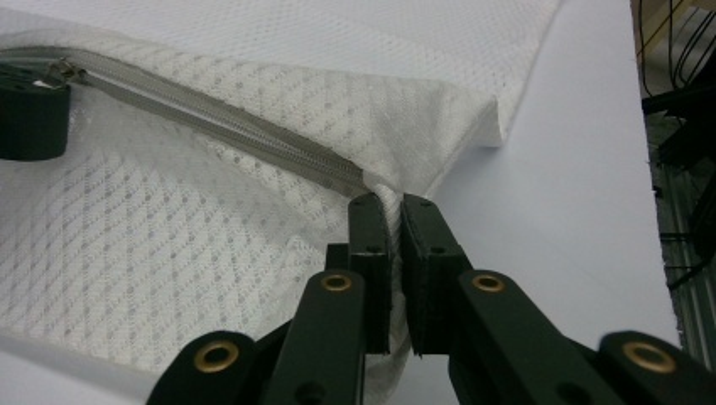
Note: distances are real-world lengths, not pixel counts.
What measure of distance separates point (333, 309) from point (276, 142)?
8.6 centimetres

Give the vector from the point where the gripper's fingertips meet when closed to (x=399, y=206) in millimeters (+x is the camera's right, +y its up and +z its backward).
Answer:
(3, 5, 9)

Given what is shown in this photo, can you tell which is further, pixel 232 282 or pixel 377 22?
pixel 377 22

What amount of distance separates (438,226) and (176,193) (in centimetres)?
12.0

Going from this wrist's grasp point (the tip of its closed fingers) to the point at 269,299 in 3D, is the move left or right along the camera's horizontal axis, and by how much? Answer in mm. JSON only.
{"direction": "left", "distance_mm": 40}

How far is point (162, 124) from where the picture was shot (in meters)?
0.156

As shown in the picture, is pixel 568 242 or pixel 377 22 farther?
pixel 377 22

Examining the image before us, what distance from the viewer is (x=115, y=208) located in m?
0.153

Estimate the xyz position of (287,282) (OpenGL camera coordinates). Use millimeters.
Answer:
(-25, -29, -134)

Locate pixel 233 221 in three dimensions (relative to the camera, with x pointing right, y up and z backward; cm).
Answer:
(-5.1, -0.8, -15.2)

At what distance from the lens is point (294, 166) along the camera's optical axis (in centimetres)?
14.1

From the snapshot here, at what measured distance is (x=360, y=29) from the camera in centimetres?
27.2

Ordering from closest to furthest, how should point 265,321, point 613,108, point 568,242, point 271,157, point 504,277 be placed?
1. point 504,277
2. point 265,321
3. point 271,157
4. point 568,242
5. point 613,108

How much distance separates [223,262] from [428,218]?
0.086m

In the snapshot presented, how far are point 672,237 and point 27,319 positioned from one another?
1.298 m

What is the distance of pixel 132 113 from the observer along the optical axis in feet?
0.531

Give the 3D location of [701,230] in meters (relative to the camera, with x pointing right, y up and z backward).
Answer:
(0.895, -0.074, -0.948)

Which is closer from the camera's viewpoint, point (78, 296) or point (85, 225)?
point (78, 296)

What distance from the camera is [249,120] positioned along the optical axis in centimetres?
13.1

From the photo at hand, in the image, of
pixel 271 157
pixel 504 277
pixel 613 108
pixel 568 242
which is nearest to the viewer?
pixel 504 277

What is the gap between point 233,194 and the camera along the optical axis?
15.5 centimetres

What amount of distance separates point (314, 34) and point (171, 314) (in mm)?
213

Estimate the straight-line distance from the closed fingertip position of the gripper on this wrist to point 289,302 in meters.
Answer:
0.046

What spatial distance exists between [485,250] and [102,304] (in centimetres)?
15.3

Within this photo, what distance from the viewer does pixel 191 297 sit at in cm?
12.7

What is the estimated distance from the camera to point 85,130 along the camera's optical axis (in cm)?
16.8

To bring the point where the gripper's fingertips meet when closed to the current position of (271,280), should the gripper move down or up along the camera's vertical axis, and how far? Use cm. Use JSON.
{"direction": "down", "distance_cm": 2.2}
